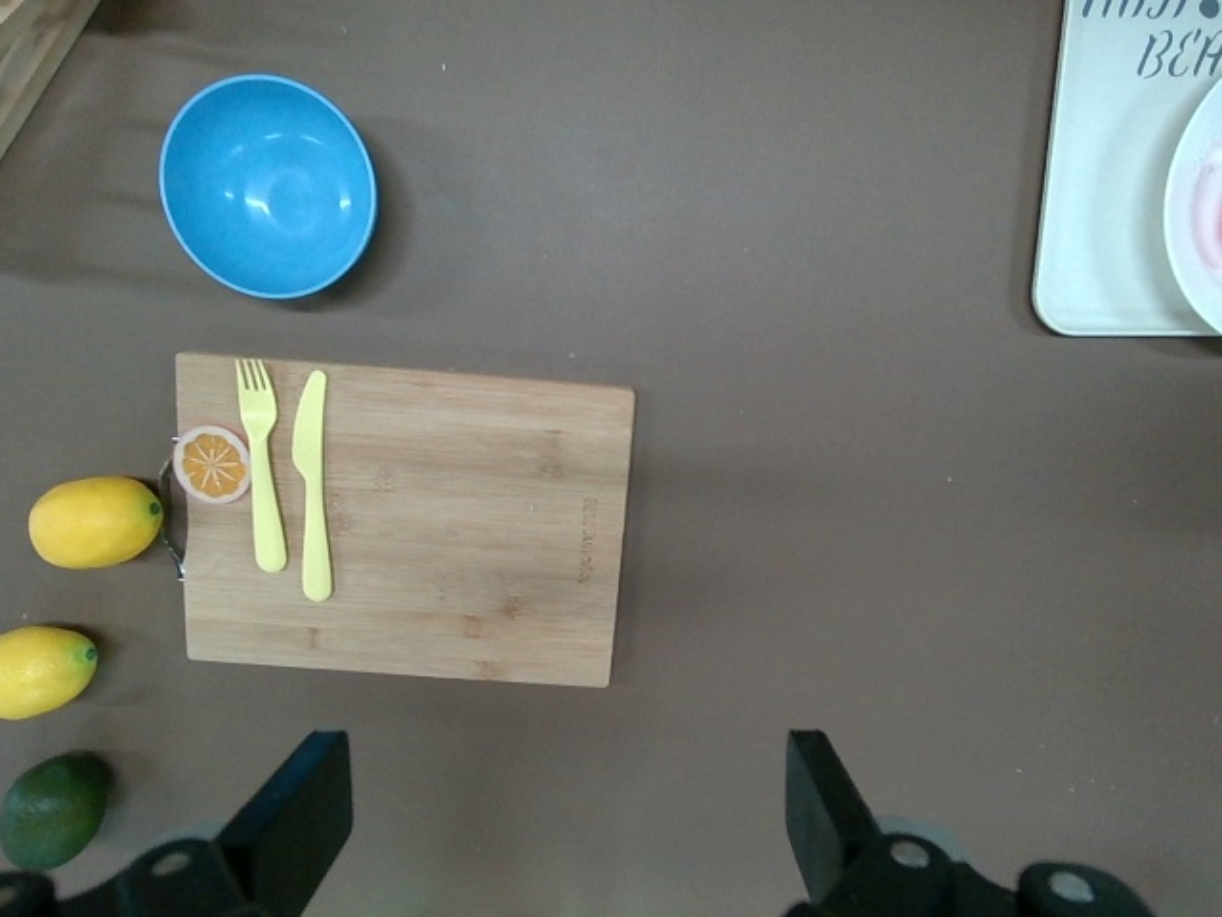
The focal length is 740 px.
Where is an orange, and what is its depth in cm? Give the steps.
Position in the image: (210, 453)
Endpoints: (211, 426), (211, 503)
Size in the image = 503 - 426 = 77 px
Real size ≈ 5.7 cm
Distance = focal length × real size / size in the image = 740 × 5.7 / 77 = 54.8 cm
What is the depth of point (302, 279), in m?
0.498
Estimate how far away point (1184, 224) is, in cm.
54.6
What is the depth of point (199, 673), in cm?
58.8
